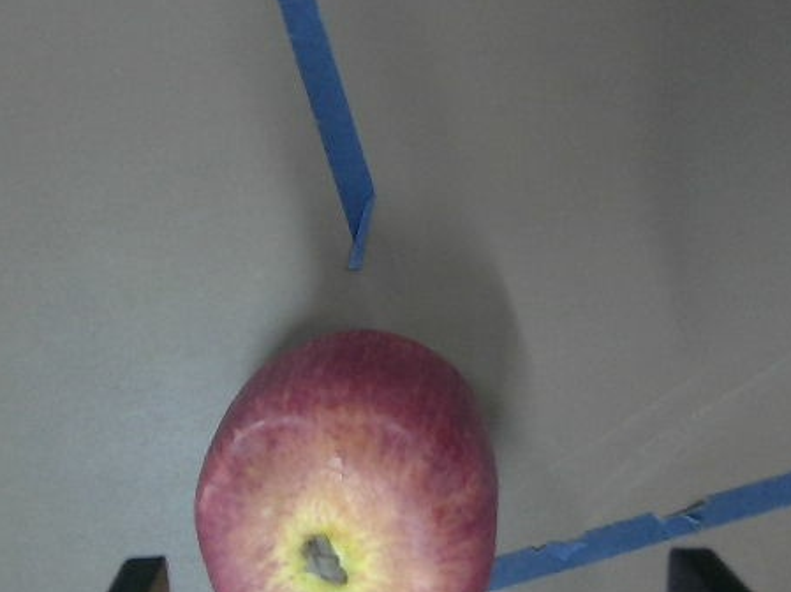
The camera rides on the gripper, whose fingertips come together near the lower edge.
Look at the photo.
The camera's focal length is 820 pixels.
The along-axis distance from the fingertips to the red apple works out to 1.4 centimetres.
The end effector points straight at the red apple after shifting 1.3 centimetres to the left and 1.1 centimetres up.
